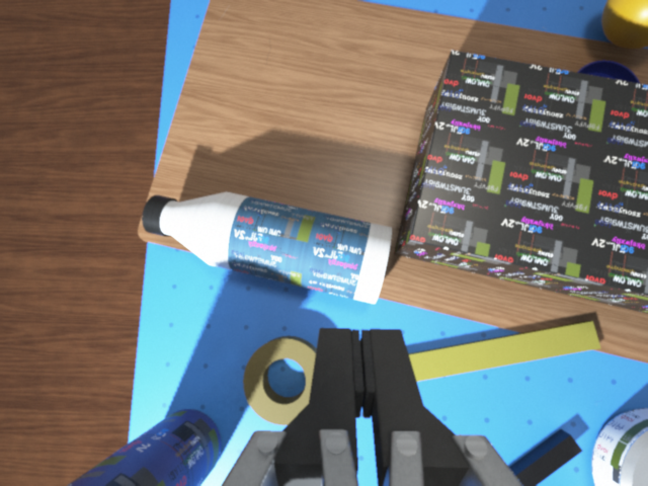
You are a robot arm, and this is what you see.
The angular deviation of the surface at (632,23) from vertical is 14°.
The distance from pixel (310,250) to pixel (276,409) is 12.0 cm.
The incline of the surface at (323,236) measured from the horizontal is 15°.
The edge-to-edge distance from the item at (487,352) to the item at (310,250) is 4.6 cm.
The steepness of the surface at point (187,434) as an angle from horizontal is 90°.
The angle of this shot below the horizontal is 81°.
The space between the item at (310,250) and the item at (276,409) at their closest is 4.0 cm.
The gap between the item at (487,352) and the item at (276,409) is 2.2 cm.
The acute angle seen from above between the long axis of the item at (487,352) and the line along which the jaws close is 12°.
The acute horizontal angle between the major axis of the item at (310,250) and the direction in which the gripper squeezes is 12°.
